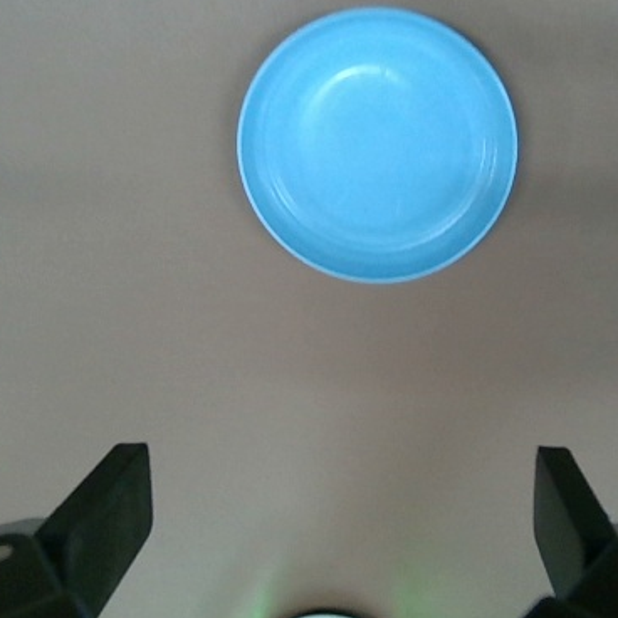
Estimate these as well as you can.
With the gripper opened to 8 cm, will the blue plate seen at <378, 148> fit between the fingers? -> nope
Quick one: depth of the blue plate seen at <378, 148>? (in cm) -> 48.5
